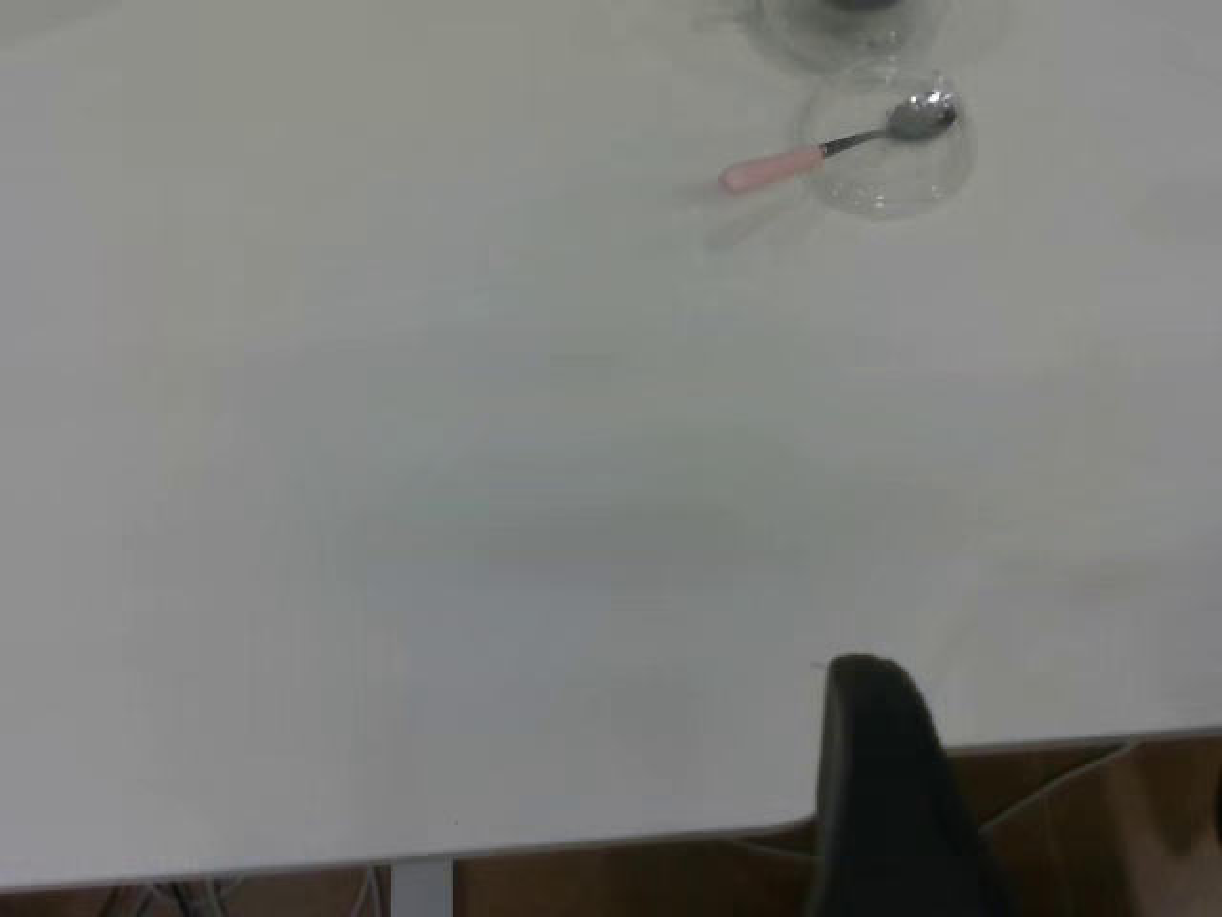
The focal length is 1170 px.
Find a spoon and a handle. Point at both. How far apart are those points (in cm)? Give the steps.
Spoon: at (923, 115), depth ≈ 58.6 cm
Handle: at (753, 172), depth ≈ 57.1 cm
Offset across the image ≈ 9.2 cm
Depth offset = 58.6 - 57.1 = 1.5 cm
Straight-line distance = sqrt(offset across the image^2 + depth offset^2) = sqrt(9.2^2 + 1.5^2) = 9.3 cm
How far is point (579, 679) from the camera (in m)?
0.463
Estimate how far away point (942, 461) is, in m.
0.505
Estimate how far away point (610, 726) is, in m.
0.455
